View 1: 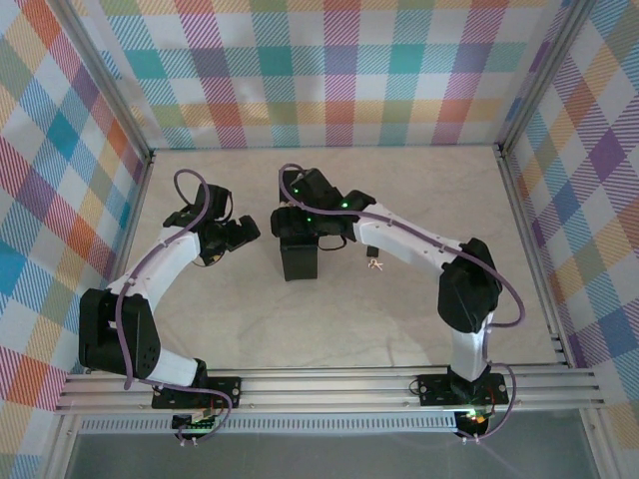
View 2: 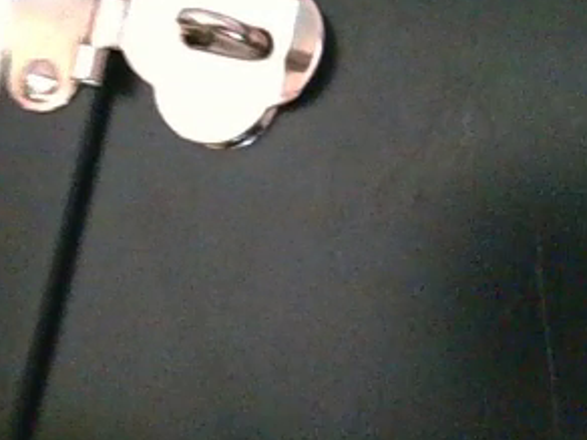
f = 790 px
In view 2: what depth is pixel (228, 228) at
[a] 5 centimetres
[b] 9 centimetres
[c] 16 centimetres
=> b
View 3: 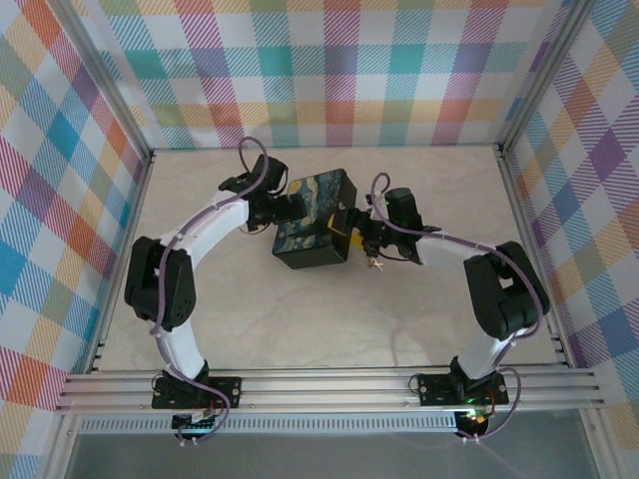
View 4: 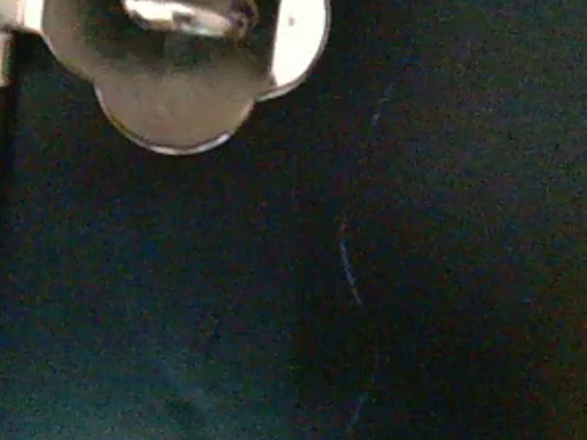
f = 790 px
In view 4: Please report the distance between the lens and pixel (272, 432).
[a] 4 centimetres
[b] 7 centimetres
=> b
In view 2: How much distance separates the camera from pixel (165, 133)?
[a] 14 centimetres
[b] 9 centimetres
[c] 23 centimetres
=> b
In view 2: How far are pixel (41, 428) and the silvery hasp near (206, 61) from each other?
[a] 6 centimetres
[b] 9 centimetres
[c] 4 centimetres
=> c
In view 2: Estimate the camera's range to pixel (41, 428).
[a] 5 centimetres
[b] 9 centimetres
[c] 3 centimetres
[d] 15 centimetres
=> b
